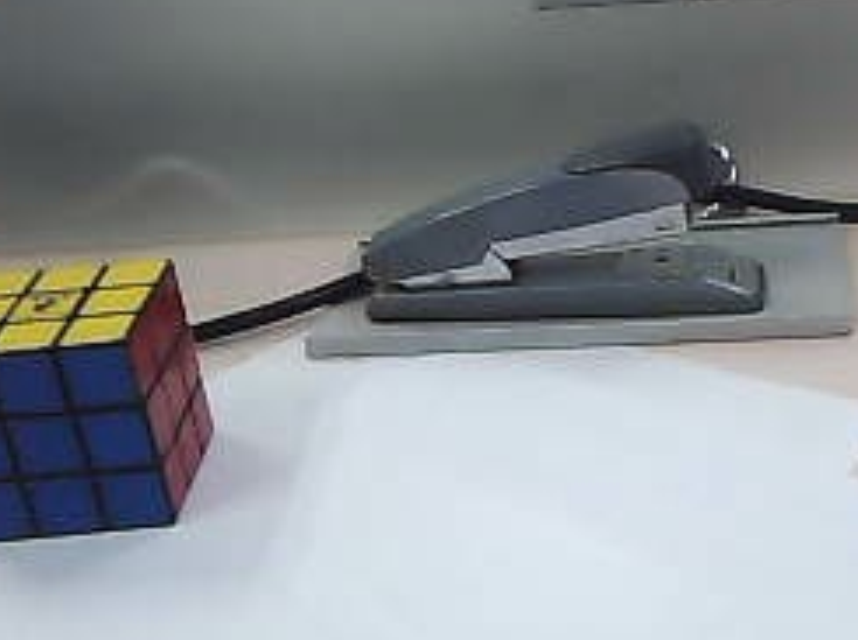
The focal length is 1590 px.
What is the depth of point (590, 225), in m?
0.521
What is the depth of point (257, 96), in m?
0.602
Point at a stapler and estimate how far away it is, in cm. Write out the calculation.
Pixel: (586, 236)
Endpoints: (559, 163), (566, 317)
Apparent size = √((566 - 559)² + (317 - 163)²) = 154 px
Actual size ≈ 5.0 cm
Distance = focal length · actual size / apparent size = 1590 · 5.0 / 154 = 51.6 cm
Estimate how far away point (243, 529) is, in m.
0.437
